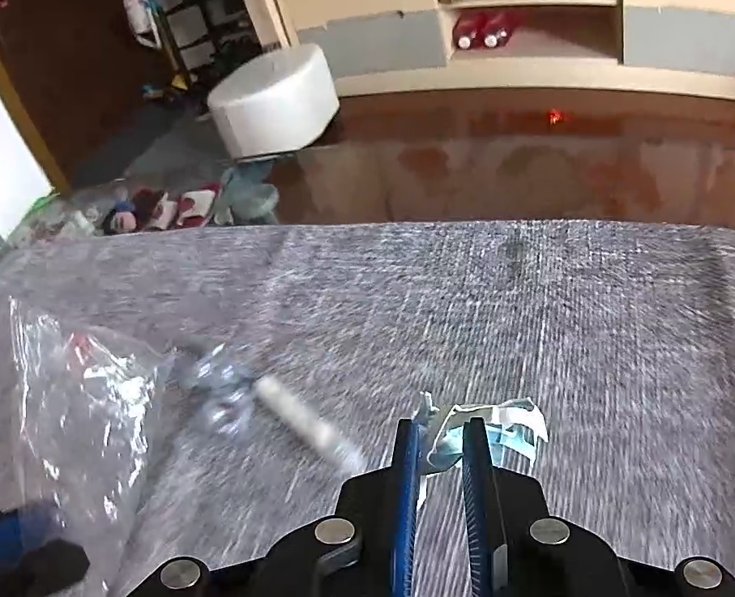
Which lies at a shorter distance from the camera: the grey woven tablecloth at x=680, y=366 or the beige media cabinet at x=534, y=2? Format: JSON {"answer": "grey woven tablecloth"}
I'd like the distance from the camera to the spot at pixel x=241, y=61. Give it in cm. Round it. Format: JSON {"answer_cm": 183}
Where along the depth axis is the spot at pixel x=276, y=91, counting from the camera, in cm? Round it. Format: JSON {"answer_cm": 114}
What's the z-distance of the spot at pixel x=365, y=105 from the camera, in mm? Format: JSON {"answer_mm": 1438}
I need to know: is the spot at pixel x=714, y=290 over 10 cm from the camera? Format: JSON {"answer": true}
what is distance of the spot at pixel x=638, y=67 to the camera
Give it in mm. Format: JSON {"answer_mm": 1111}
